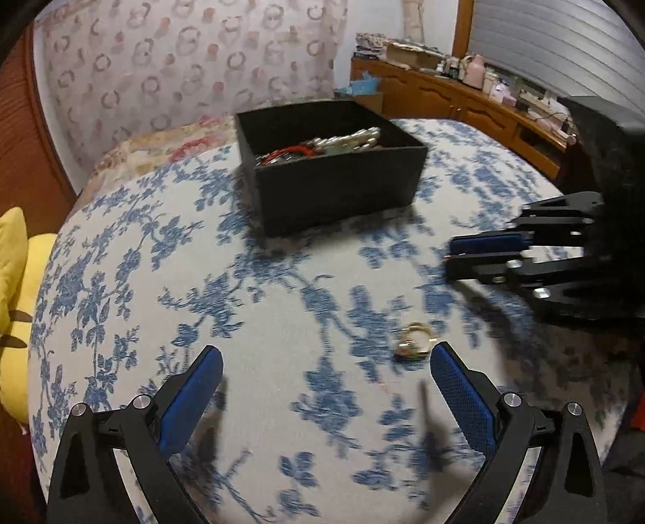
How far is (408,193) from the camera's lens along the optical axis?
0.20m

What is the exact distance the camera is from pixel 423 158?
172 millimetres

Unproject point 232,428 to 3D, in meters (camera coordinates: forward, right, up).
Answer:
(0.101, -0.044, -0.079)

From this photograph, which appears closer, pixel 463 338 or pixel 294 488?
pixel 294 488

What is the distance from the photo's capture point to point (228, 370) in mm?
120

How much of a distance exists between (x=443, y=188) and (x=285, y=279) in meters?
0.18

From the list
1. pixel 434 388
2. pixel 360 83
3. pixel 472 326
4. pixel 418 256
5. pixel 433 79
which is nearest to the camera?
pixel 434 388

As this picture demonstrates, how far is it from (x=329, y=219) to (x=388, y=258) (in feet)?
0.17

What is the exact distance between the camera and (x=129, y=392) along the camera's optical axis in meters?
0.10

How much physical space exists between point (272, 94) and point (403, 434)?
2.18 metres

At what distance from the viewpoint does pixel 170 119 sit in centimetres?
146.6

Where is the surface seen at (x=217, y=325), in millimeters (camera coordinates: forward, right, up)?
(137, -60, -36)

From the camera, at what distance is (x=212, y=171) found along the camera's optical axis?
0.24m

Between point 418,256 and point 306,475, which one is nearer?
point 306,475

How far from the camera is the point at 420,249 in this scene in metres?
0.18

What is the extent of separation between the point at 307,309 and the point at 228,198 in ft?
0.42

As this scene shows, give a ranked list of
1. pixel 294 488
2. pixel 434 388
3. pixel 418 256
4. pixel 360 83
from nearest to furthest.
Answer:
pixel 294 488 → pixel 434 388 → pixel 418 256 → pixel 360 83

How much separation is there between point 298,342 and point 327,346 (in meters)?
0.02

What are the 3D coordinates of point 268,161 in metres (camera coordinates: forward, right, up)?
(0.195, -0.043, 0.081)

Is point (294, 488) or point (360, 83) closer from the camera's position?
point (294, 488)

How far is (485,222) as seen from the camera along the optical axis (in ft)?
0.66

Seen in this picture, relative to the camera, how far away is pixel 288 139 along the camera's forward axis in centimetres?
24.4

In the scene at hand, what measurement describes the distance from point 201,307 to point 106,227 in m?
0.17
